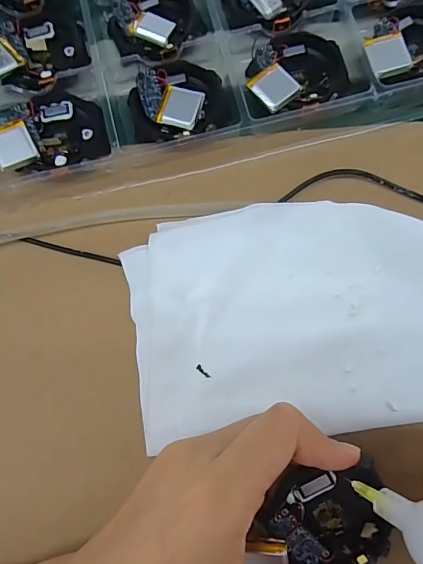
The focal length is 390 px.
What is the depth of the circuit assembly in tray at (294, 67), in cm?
21.9
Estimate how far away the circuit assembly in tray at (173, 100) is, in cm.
21.9
